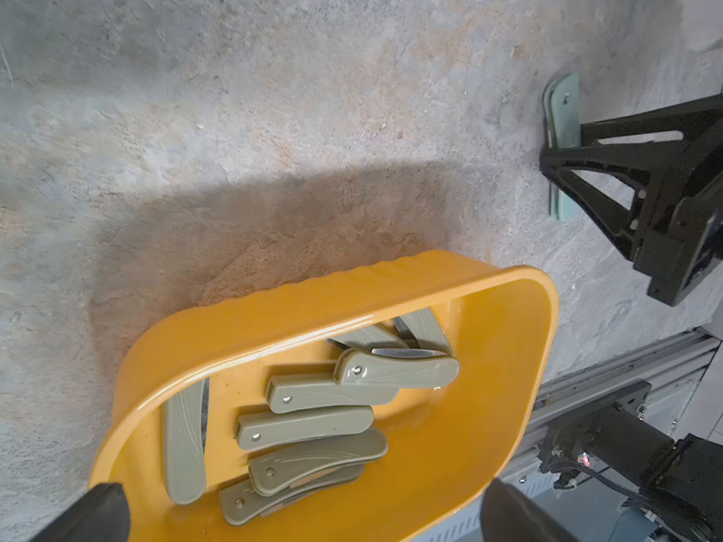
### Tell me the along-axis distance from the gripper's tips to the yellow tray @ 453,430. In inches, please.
5.5

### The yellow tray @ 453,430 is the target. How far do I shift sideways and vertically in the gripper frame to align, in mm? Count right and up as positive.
(+106, -128)

